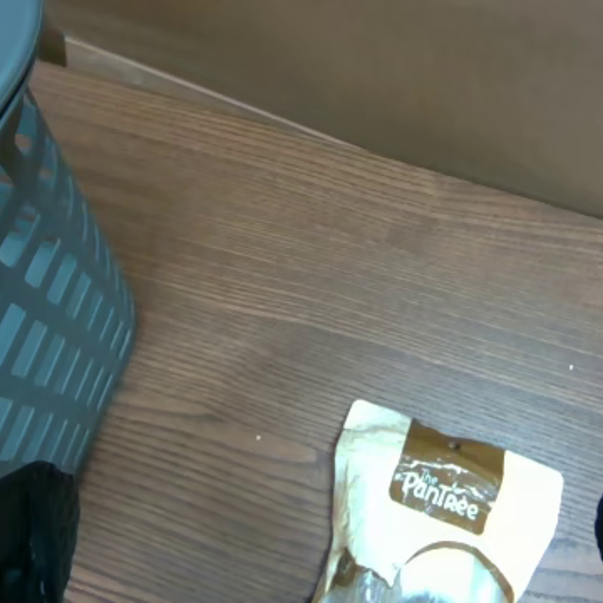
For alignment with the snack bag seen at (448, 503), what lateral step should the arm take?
77 millimetres to the right.
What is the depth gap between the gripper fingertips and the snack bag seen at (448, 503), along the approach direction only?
192 millimetres.
